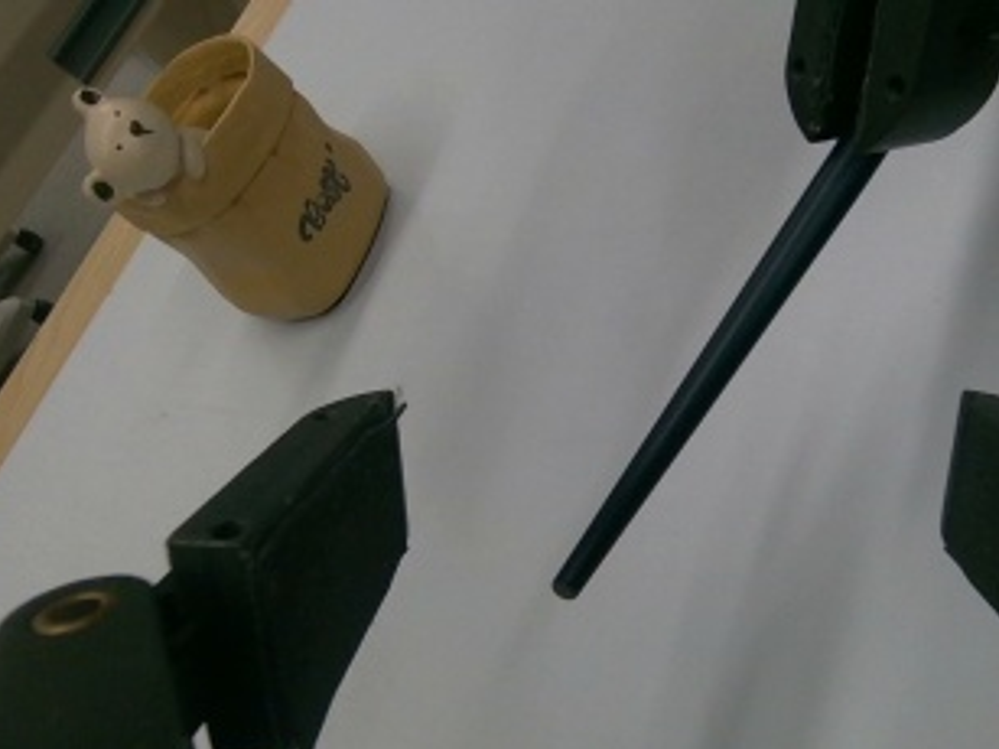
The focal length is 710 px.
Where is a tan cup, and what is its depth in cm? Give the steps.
Pixel: (274, 219)
Edges: (192, 258), (310, 111)
Size in the image = sqrt((310 - 192)**2 + (258 - 111)**2) = 189 px
Actual size ~ 6.9 cm
Depth = focal length * actual size / size in the image = 710 * 6.9 / 189 = 25.9 cm
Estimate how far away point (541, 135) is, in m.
0.282
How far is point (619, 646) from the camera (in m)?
0.188
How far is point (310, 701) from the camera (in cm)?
7.4
